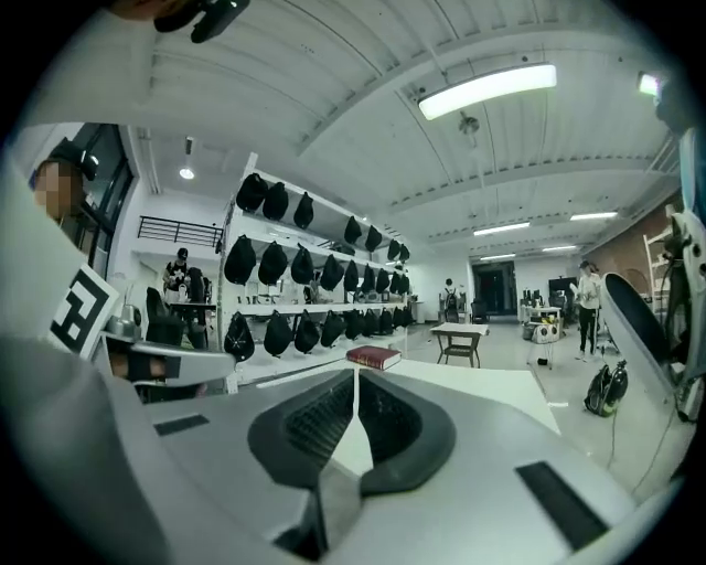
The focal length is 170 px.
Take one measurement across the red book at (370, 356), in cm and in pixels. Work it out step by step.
Real size ≈ 24.6 cm
Opposite edges: (346, 353), (399, 361)
Size in pixels = √((399 - 346)² + (361 - 353)²) = 54 px
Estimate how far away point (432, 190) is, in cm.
243.3
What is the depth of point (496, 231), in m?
2.722
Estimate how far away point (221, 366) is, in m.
0.134
